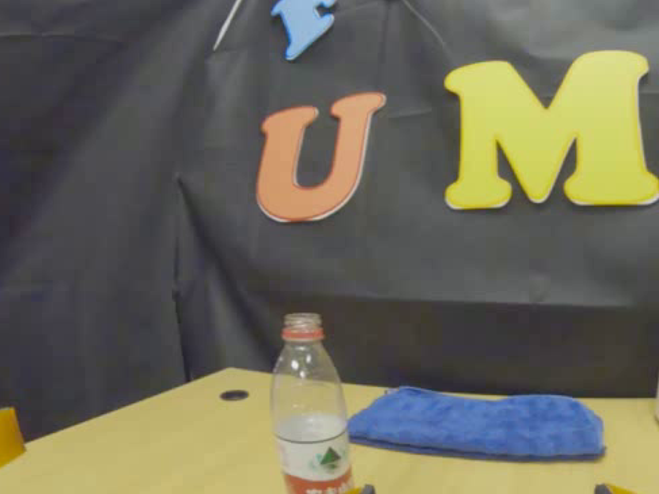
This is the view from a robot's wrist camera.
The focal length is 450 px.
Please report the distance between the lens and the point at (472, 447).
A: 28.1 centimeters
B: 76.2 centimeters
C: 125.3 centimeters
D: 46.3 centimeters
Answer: D
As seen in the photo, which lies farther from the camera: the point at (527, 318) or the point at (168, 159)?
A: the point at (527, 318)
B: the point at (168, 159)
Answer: B
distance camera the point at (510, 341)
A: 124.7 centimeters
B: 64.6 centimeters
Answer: B
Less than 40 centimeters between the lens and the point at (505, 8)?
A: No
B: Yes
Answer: A
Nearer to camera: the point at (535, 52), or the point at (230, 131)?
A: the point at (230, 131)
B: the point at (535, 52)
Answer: B
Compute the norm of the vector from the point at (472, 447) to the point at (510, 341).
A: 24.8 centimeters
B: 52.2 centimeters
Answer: A
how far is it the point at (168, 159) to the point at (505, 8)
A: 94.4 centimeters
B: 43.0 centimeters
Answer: A
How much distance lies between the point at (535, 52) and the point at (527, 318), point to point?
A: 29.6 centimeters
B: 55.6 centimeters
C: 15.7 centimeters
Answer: B
